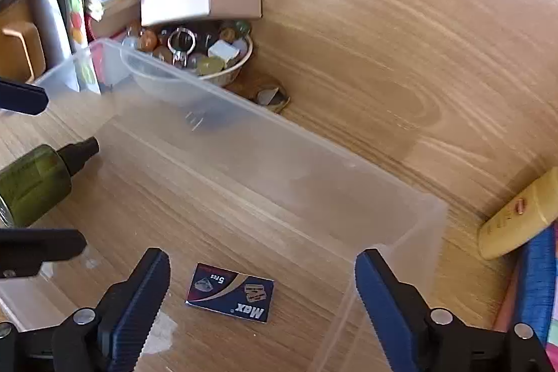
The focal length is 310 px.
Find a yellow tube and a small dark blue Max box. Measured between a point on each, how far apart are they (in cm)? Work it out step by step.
Yellow tube: pixel (526, 212), depth ≈ 17.6 cm
Small dark blue Max box: pixel (230, 294), depth ≈ 17.1 cm
Offset across the image ≈ 22.9 cm
Depth offset = 17.6 - 17.1 = 0.5 cm
Total distance = sqrt(offset across the image^2 + depth offset^2) = sqrt(22.9^2 + 0.5^2) = 22.9 cm
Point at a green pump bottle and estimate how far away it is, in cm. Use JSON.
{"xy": [32, 181], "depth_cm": 15.7}
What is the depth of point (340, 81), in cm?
25.3
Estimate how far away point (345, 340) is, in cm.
17.4
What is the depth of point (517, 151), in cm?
19.4
